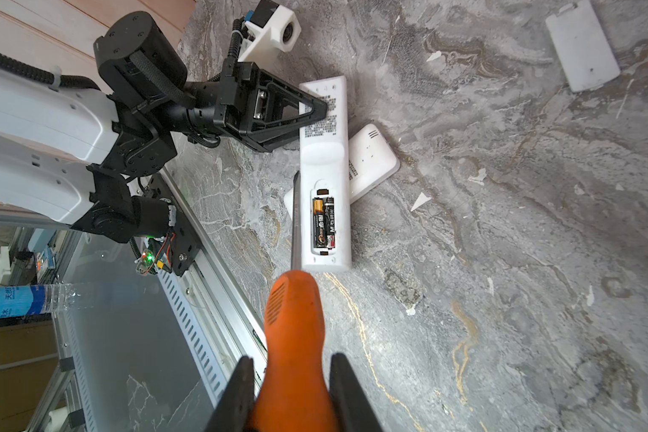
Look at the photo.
Depth reading at the loose white cover in centimeters?
Answer:
Around 20.5cm.
What is the longest dimension of the loose white cover in centimeters?
Answer:
It measures roughly 6.4cm.
Say the depth of the orange-handled screwdriver. [centimeters]
Answer:
9.1cm or so.
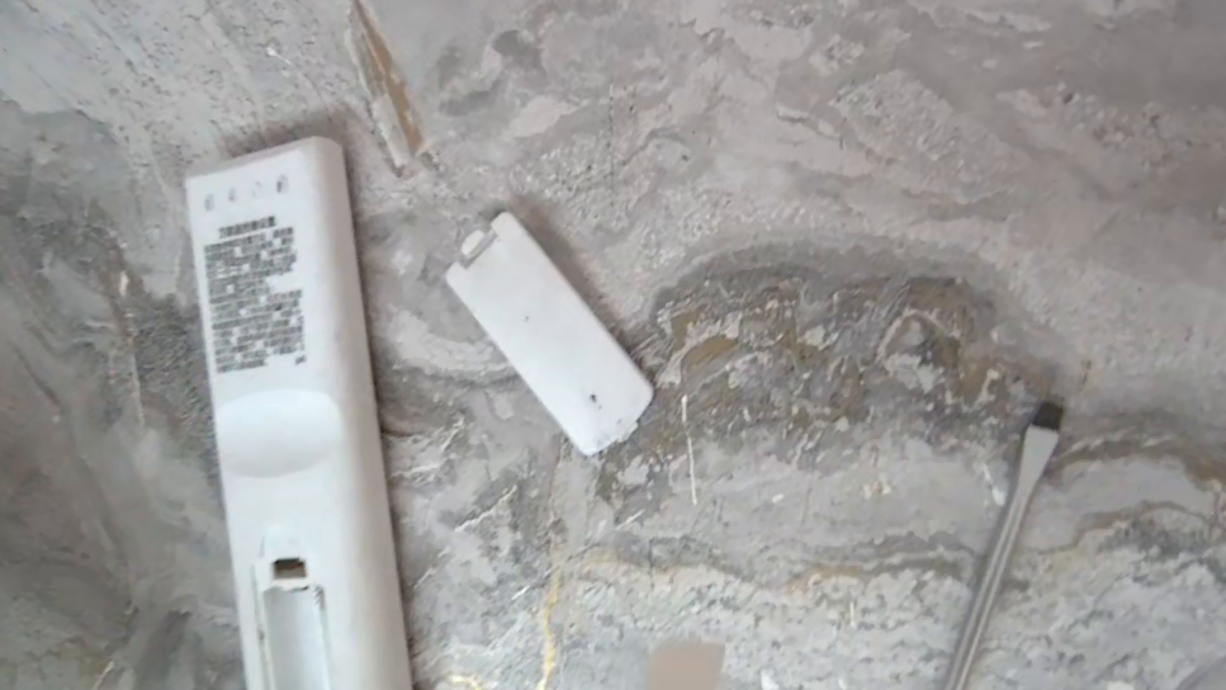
Depth reading at the small white cover in centimeters?
Answer:
Around 21.9cm.
What is the longest dimension of the small white cover in centimeters?
Answer:
It measures roughly 6.2cm.
